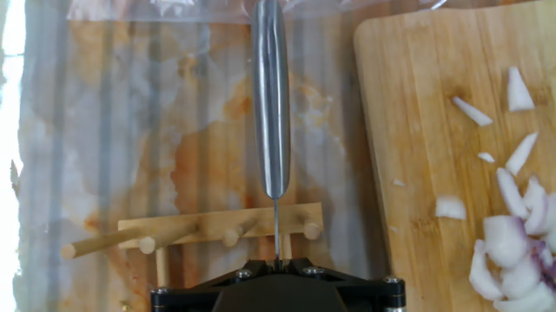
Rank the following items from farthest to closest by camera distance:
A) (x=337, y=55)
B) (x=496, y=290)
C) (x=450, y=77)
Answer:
(x=337, y=55) → (x=450, y=77) → (x=496, y=290)

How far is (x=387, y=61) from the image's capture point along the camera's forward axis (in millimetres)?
305

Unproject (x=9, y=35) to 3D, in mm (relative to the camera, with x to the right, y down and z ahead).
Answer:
(-234, -109, 337)

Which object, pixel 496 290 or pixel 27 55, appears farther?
pixel 27 55

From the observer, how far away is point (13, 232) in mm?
322

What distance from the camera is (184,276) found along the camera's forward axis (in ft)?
1.025

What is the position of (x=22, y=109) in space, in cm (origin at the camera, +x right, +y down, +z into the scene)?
(-21.8, -4.4, 33.1)

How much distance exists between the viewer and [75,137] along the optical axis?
12.87 inches

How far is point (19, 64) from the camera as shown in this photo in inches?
13.16

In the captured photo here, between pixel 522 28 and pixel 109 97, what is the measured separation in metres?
0.334

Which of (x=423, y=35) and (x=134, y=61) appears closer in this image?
(x=423, y=35)

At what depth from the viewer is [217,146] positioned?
321 mm

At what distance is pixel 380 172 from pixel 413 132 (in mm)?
40

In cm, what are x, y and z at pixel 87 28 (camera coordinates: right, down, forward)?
(-16.5, -11.4, 33.5)

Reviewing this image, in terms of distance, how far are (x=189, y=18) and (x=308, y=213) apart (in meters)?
0.190

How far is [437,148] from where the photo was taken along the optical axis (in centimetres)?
29.7

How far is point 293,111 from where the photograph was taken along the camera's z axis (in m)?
0.322

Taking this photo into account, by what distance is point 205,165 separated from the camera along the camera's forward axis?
32.0 cm

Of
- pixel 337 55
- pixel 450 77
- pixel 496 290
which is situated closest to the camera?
pixel 496 290

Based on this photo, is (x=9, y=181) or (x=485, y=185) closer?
(x=485, y=185)

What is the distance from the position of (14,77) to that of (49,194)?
0.106 meters

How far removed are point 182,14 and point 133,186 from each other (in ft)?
0.490

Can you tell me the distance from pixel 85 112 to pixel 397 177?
0.848 ft
